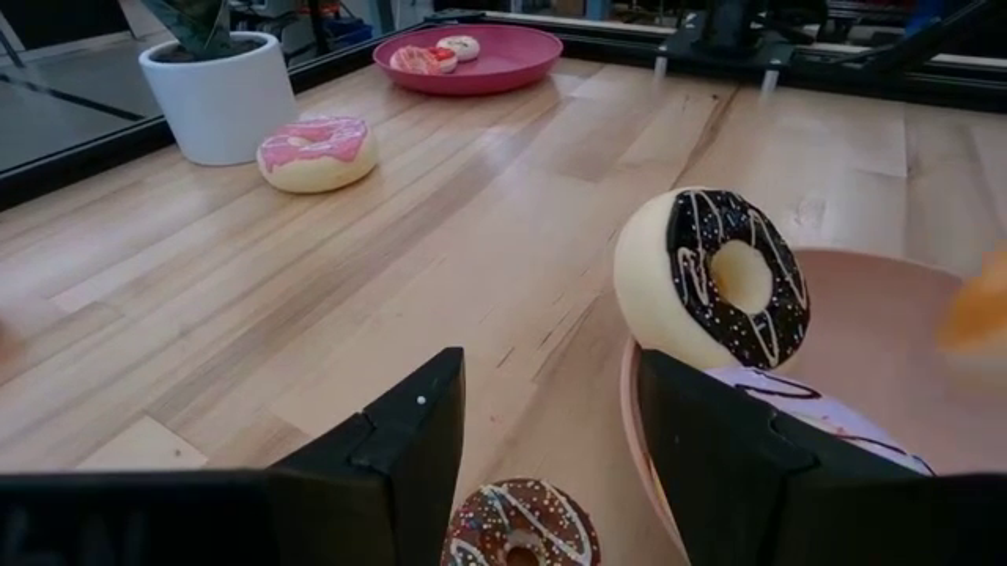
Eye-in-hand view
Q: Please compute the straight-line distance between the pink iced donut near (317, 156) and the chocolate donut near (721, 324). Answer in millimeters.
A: 273 mm
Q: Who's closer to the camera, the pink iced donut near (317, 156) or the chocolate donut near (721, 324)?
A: the chocolate donut
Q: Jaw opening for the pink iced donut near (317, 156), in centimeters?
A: 7.9 cm
